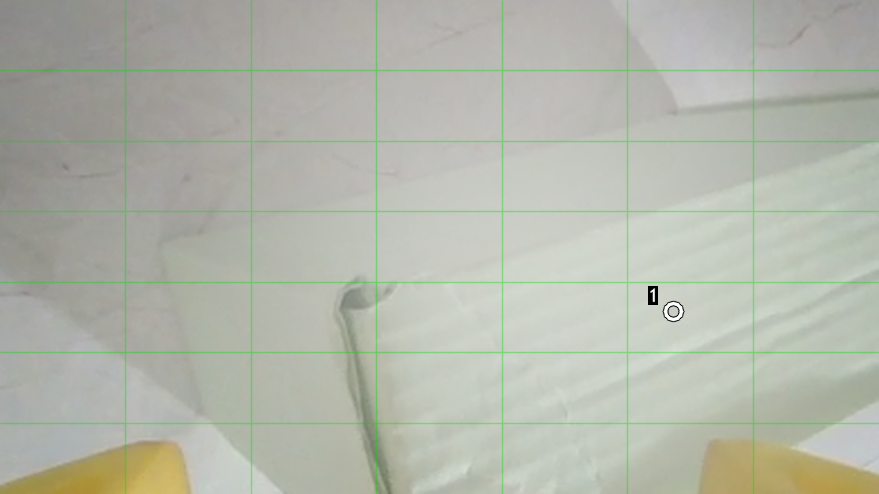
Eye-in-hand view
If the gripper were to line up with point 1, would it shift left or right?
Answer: right
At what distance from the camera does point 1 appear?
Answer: 0.119 m
